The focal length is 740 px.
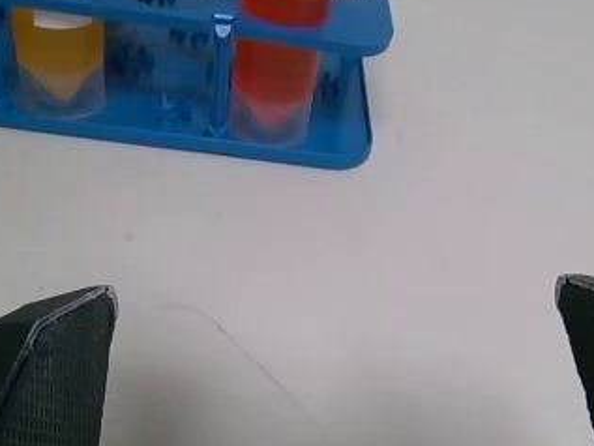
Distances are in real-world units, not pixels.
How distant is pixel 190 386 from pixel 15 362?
98 millimetres

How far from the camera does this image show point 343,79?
28.5cm

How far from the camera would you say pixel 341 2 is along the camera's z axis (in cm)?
25.0

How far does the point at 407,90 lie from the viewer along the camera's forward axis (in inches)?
11.63

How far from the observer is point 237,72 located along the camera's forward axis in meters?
0.242

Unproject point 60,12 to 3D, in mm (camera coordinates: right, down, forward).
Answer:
(-70, -62, 225)

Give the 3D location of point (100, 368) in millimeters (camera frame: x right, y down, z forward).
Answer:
(-26, 19, 96)

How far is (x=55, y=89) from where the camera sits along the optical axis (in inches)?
9.42

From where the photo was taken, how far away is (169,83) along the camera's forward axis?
0.263 metres

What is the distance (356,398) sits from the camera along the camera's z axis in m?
0.171

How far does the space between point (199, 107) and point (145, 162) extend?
0.032 meters

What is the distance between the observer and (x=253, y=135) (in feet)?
0.804

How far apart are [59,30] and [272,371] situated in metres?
0.129

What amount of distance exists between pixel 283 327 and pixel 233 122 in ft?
0.284

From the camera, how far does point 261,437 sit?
15.8 cm

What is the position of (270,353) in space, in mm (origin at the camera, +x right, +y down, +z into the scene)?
(-6, 32, 178)
